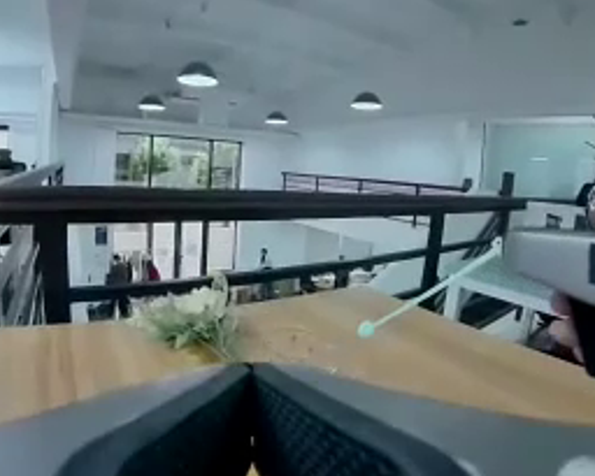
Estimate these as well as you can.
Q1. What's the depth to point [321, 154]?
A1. Measured from the camera, point [321, 154] is 748.4 cm away.

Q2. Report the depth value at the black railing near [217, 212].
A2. From where the picture was taken, the black railing near [217, 212] is about 88.3 cm away.

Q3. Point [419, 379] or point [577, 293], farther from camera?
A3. Comparing how far point [419, 379] and point [577, 293] are from the camera, the farther is point [419, 379].

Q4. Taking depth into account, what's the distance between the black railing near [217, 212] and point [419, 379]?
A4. The distance separating the black railing near [217, 212] and point [419, 379] is roughly 60.0 cm.

